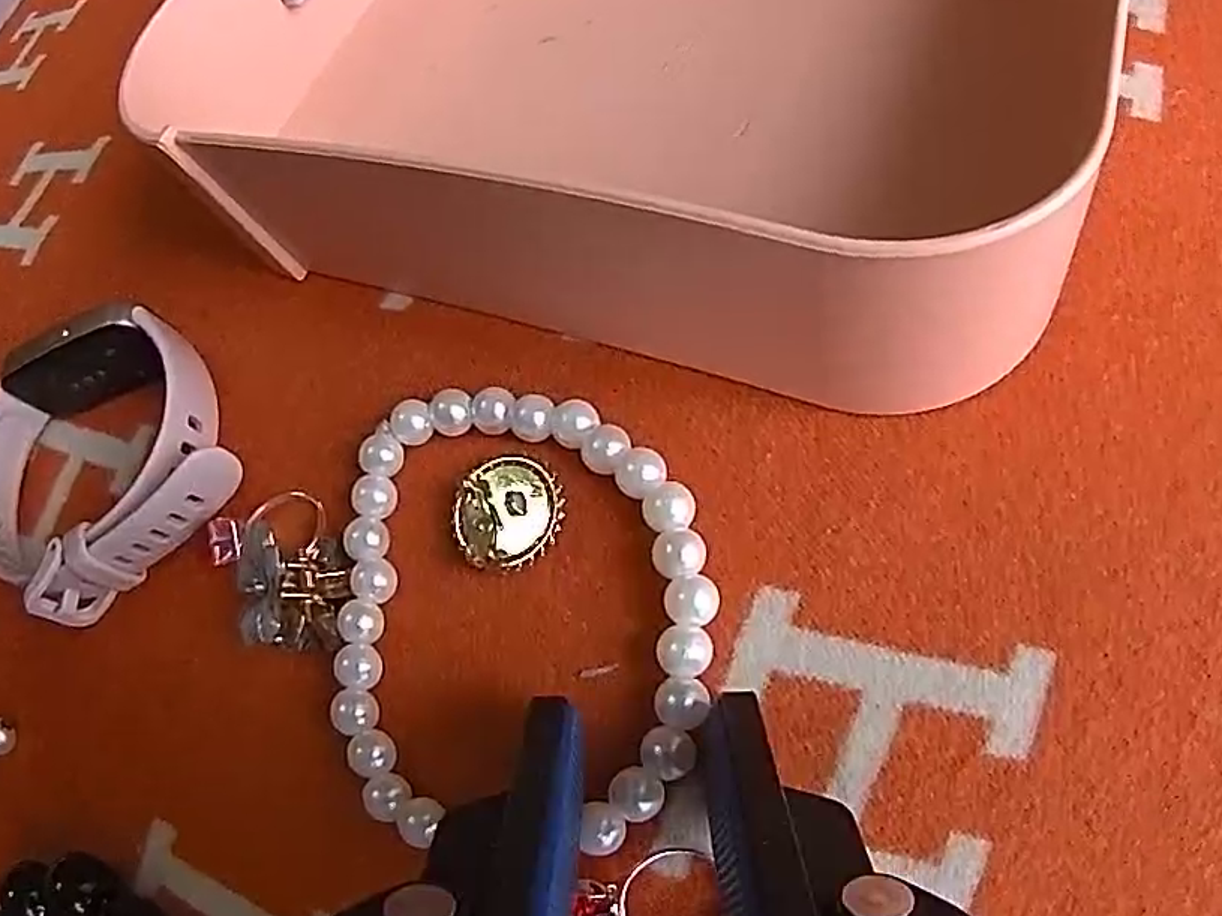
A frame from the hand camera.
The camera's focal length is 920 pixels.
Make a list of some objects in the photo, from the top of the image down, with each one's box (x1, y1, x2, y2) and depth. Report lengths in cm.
- small pearl necklace: [328, 387, 720, 858]; 13.0 cm
- gold round button: [451, 454, 564, 570]; 14.5 cm

